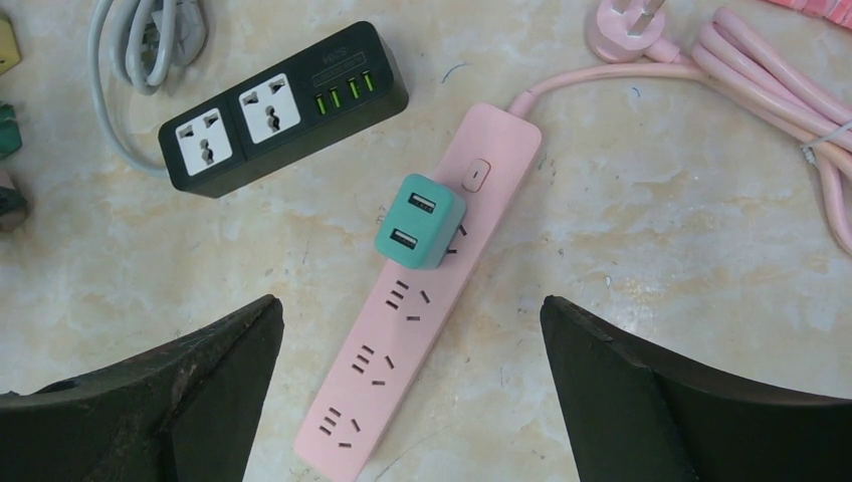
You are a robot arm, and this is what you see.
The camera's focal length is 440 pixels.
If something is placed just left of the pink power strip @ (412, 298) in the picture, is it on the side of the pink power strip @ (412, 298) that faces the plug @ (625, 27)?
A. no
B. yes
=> A. no
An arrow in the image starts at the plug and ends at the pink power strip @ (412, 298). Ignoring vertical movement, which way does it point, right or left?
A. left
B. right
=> A. left
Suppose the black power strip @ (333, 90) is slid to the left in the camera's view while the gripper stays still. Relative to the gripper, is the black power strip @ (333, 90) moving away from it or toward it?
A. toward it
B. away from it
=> B. away from it
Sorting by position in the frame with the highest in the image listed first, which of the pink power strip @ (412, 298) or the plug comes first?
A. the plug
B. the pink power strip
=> A. the plug
